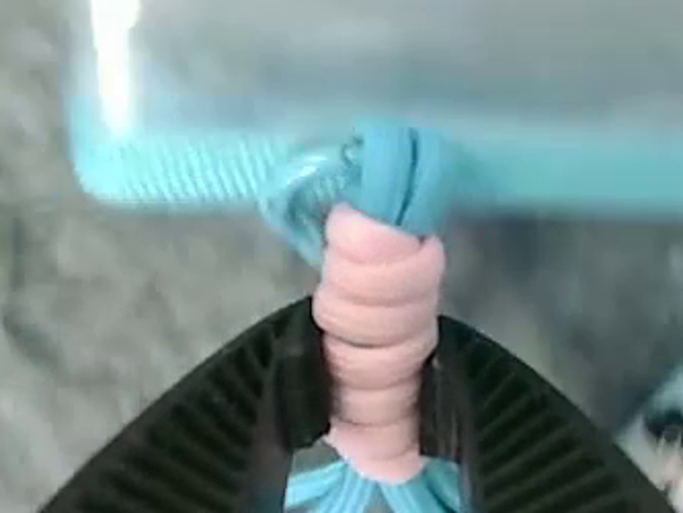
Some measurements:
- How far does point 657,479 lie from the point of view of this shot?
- around 15.5 centimeters
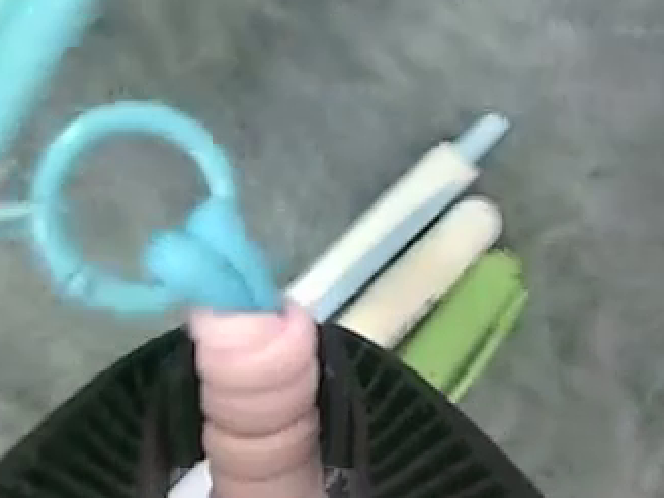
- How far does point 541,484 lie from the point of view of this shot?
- around 20.8 centimeters
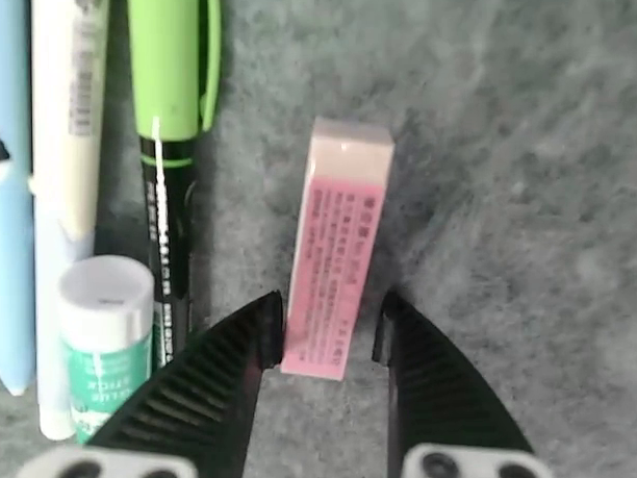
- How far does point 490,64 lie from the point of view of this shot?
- around 9.1 centimeters
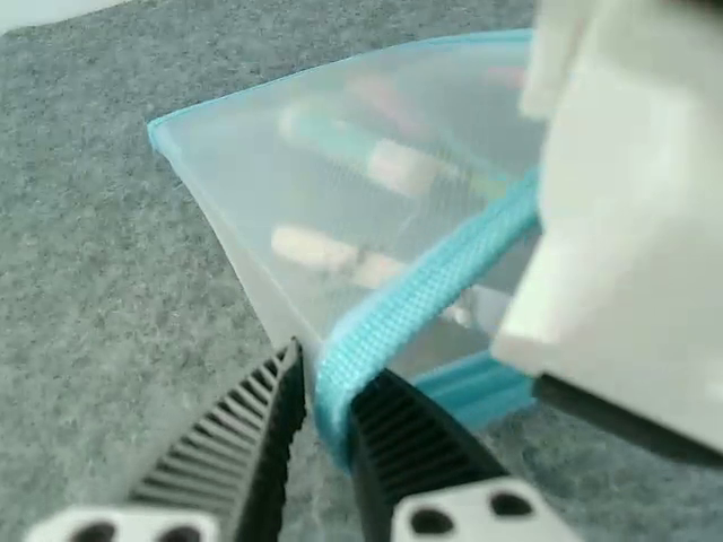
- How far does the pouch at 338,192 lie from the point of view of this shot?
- around 20.8 centimeters
